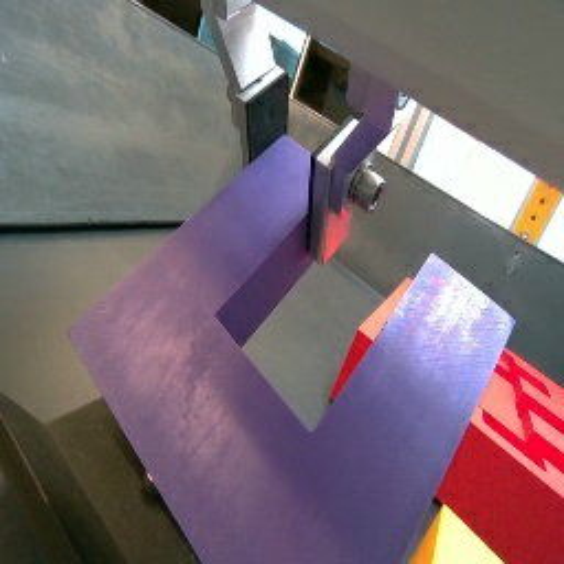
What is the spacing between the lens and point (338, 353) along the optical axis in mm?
339

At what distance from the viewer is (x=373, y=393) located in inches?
3.75

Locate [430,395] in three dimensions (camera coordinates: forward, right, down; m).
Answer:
(0.095, 0.043, 0.024)

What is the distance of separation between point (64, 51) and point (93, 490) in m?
0.30

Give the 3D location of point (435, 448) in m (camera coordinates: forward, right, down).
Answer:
(0.089, 0.042, 0.033)

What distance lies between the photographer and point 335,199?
11.8 cm

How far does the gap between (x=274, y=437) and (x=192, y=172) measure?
14.57 inches

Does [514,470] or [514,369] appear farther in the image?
[514,369]

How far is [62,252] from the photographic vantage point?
264 mm

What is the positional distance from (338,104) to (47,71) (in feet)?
9.82

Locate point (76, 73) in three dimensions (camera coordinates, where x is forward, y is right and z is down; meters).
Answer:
(0.315, -0.185, -0.145)

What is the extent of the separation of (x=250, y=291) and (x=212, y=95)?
43.4 cm

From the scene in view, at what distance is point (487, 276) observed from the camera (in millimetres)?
480

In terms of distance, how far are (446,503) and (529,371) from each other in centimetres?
21.9

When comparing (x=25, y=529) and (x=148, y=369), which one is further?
(x=25, y=529)

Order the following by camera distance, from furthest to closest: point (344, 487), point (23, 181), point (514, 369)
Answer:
point (514, 369) → point (23, 181) → point (344, 487)

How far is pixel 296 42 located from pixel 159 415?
11.340ft

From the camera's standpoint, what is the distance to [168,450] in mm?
88

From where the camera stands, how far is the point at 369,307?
18.81 inches

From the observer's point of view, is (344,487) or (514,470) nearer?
(344,487)

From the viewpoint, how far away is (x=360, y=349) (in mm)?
256

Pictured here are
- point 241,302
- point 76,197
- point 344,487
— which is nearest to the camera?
point 344,487

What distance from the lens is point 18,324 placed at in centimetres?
19.6
